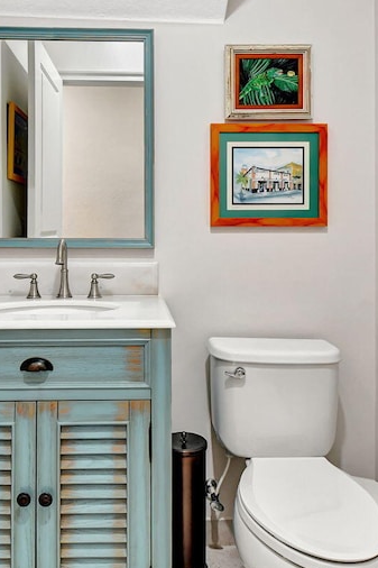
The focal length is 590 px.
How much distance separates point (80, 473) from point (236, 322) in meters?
0.84

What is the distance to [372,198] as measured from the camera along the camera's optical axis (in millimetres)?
2127

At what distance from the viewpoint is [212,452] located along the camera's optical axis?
2157 mm

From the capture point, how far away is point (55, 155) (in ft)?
6.44

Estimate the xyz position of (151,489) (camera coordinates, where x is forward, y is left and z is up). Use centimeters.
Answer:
(149, 9, -49)

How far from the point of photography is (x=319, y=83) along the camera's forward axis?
207cm

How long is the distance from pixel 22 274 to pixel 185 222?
594mm

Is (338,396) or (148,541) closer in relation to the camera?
(148,541)

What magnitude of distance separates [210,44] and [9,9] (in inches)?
27.9

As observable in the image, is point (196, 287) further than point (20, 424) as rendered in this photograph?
Yes

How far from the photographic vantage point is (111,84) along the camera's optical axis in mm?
1978

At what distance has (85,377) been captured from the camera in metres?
1.46

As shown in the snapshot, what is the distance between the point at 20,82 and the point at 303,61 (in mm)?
994

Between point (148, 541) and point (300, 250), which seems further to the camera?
point (300, 250)

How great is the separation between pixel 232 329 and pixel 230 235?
1.09 ft

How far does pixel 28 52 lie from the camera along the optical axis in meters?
1.94

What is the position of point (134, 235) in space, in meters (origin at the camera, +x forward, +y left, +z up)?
(2.04, 0.19, 0.17)

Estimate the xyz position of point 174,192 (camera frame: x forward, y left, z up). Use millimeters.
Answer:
(2061, 53, 326)

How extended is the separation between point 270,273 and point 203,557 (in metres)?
0.93

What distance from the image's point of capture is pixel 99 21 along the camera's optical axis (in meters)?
1.95

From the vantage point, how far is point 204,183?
207 cm
